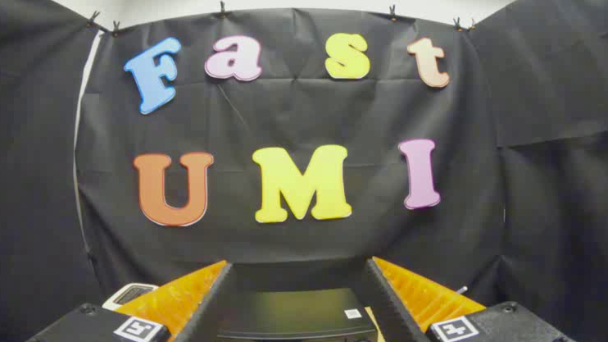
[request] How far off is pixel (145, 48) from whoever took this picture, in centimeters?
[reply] 91.8
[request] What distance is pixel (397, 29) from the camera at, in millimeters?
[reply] 1082
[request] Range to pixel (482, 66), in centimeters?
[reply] 101.1
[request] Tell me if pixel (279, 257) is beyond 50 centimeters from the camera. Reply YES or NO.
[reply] YES
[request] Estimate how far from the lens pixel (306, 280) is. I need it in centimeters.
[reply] 85.3
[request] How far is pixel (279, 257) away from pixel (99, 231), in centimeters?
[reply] 69.6
